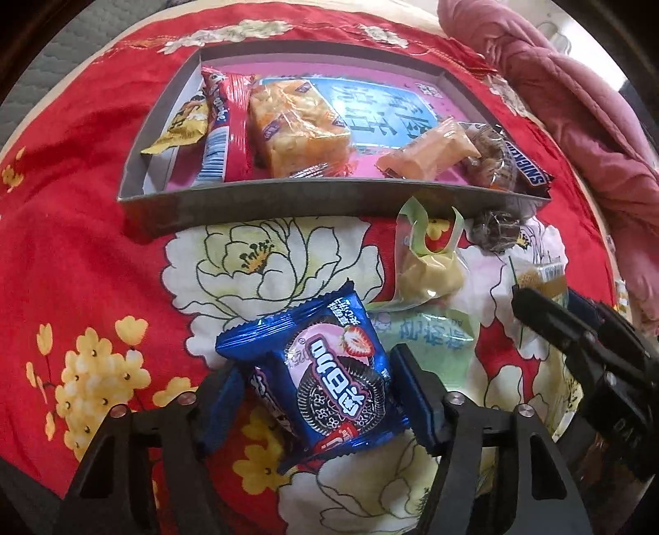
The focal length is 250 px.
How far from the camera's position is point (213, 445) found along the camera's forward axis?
6.2cm

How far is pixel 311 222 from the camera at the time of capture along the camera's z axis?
12.7 cm

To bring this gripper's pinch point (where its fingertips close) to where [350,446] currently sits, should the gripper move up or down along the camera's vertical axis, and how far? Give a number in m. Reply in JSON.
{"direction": "down", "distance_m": 0.029}

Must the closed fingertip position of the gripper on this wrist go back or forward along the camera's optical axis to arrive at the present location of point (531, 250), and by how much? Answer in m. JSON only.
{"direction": "forward", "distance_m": 0.027}

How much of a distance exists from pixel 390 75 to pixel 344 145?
21.0 cm

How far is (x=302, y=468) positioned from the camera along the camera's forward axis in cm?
8.5

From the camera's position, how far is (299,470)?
85 mm

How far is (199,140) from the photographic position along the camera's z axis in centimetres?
10.4

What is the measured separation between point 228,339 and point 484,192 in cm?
15.6

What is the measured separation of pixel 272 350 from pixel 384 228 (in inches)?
3.42

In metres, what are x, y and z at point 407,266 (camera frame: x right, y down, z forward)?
(0.041, -0.008, 0.120)

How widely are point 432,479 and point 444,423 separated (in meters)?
0.060

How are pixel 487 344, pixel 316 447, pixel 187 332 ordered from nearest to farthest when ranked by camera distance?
pixel 316 447, pixel 187 332, pixel 487 344

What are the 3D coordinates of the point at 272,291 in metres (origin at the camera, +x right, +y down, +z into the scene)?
(-0.024, 0.004, 0.115)

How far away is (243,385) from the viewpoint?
94 millimetres

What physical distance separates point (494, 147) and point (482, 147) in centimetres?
1.0

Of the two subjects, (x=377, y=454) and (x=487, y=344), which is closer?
(x=377, y=454)

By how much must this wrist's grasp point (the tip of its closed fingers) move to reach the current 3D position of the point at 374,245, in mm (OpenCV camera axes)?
(27, -54, 1)

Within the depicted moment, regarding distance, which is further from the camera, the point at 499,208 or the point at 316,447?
the point at 499,208

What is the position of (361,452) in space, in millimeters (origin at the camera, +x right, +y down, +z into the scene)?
(16, 73, 91)

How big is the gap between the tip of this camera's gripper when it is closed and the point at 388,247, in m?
0.063

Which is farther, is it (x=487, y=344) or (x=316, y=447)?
(x=487, y=344)

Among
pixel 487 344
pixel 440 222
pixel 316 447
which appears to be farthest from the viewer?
pixel 440 222

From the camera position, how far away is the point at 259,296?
0.113m

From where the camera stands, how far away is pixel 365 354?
0.097m

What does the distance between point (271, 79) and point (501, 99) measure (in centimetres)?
41.2

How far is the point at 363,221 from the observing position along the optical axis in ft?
0.435
